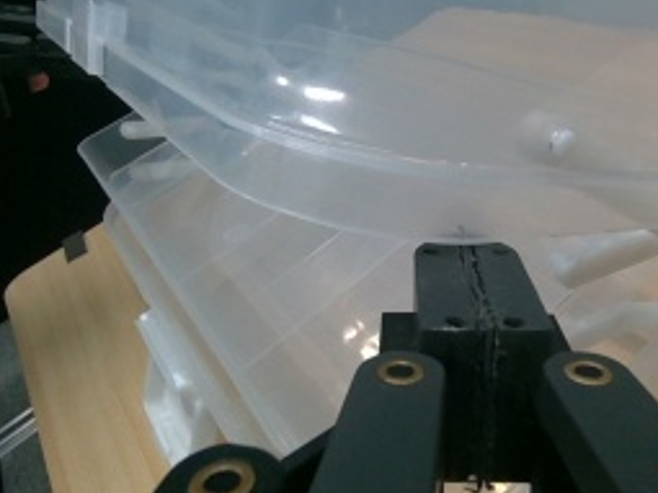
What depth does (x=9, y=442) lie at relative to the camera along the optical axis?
1426 millimetres

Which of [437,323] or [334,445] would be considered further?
[437,323]

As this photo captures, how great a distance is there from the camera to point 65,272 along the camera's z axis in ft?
1.84

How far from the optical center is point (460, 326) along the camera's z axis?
80 millimetres

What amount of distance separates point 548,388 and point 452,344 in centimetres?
1.5

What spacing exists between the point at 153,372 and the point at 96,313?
0.22 m

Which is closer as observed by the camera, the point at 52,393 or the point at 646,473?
the point at 646,473

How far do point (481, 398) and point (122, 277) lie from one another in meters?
0.48

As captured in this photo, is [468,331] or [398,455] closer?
[398,455]

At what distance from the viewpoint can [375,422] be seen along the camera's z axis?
0.06 m

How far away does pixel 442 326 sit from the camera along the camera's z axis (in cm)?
7.9

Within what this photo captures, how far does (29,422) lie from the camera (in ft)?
4.72

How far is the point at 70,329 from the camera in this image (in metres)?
0.49

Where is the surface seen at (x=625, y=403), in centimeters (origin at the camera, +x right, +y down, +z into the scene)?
(3.4, 1.8, 6.0)

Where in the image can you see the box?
(424, 101)

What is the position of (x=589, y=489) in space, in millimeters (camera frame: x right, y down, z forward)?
(27, 25, 54)

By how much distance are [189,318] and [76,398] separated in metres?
0.19

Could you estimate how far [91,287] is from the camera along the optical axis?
1.717 ft
